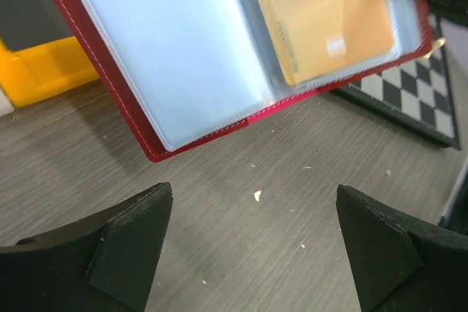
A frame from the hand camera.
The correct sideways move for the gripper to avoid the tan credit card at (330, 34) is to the left.
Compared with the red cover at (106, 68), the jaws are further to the right in the image.
